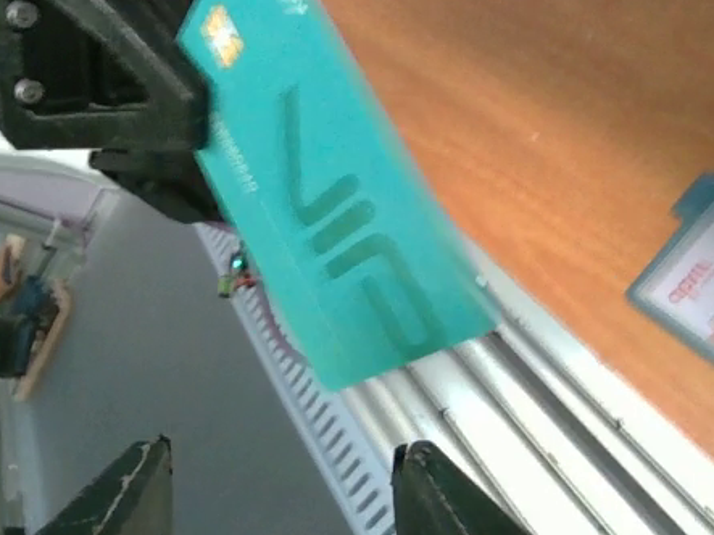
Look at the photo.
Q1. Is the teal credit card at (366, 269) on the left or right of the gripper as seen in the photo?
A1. Right.

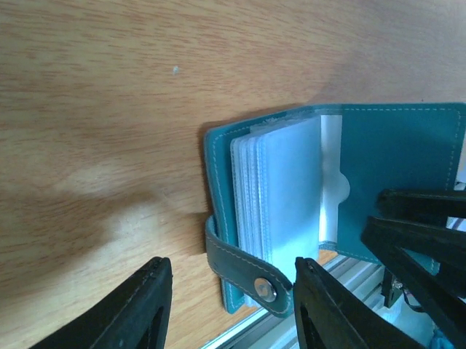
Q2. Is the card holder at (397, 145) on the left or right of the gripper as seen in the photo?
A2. Right.

